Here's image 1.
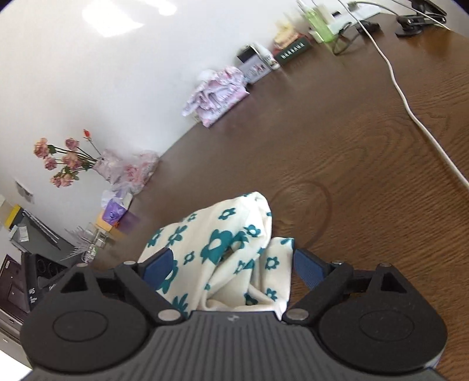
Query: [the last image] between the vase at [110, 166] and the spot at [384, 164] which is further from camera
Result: vase at [110, 166]
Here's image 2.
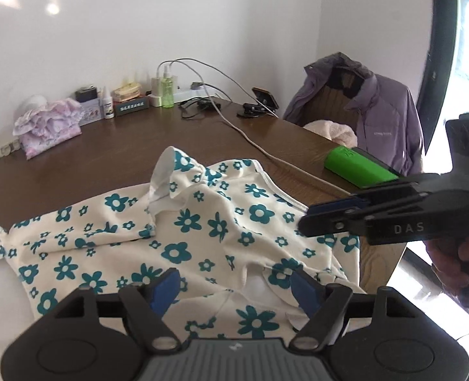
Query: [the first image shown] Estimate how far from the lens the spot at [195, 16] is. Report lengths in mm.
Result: 496
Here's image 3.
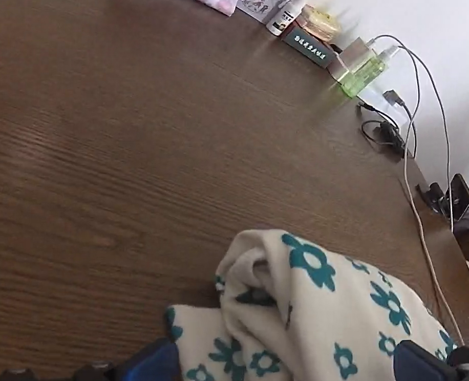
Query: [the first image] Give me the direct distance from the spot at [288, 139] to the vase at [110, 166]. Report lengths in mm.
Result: 962
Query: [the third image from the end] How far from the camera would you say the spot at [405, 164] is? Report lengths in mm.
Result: 131
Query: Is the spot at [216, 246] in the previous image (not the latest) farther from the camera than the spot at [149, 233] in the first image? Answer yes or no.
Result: No.
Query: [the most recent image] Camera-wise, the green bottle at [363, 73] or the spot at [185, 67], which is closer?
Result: spot at [185, 67]
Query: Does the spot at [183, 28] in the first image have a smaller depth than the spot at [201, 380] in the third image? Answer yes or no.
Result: No.
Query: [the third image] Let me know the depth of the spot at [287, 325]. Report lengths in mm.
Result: 142
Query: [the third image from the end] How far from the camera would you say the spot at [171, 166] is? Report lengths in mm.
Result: 652
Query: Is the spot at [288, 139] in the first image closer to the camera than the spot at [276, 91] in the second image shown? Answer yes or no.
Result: Yes.
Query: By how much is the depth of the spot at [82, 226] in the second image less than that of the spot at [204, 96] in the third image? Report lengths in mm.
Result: 83
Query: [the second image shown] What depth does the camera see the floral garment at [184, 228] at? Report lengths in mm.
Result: 251
